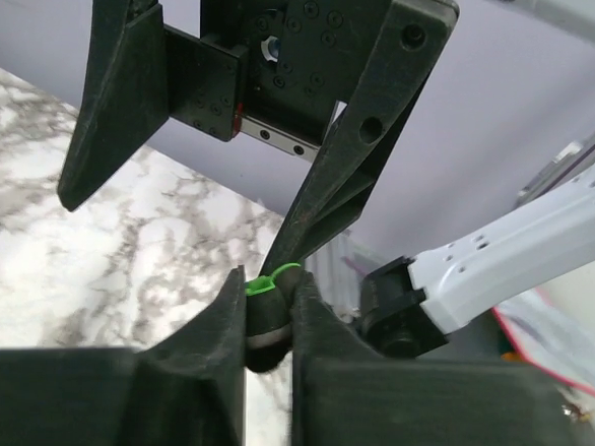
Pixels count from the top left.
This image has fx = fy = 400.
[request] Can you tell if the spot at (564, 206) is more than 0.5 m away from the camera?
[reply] nope
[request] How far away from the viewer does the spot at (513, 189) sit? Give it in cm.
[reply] about 62.9 cm
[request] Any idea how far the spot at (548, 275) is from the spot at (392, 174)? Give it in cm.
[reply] about 33.9 cm
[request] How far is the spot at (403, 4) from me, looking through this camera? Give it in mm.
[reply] about 126 mm
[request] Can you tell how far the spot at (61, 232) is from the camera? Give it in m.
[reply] about 0.378 m
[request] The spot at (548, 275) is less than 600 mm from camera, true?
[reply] yep
